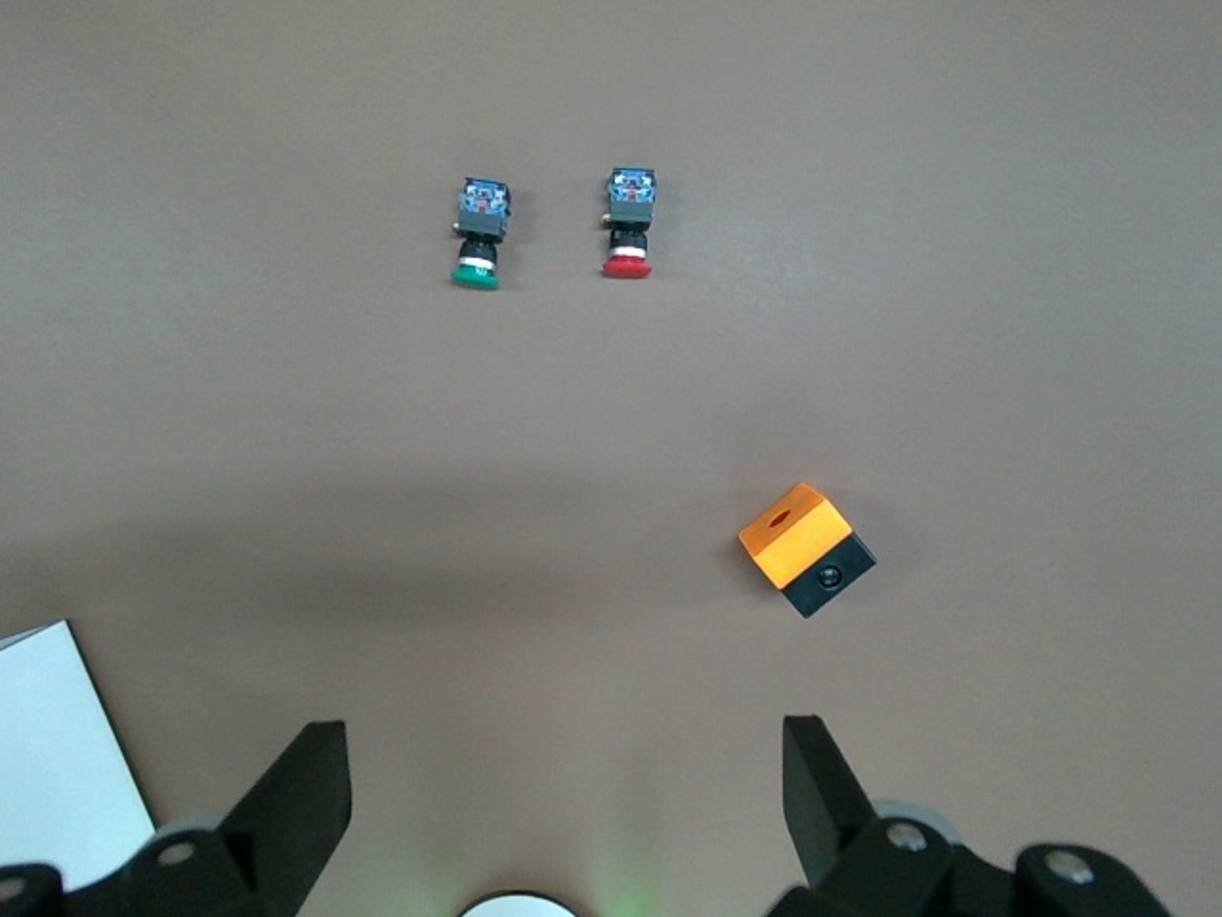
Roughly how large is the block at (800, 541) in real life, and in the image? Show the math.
Real span ≈ 8.6 cm
Endpoints: (772, 507), (841, 589)
Span in the image = √((841 - 772)² + (589 - 507)²) = 107 px
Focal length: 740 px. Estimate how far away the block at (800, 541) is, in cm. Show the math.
Distance = focal length × real span / span in the image = 740 × 8.6 / 107 = 59.5 cm
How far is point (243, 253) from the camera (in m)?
0.595
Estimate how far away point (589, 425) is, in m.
0.616
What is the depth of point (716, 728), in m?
0.658
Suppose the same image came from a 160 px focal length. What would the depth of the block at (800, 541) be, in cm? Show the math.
Distance = focal length × real span / span in the image = 160 × 8.6 / 107 = 12.9 cm
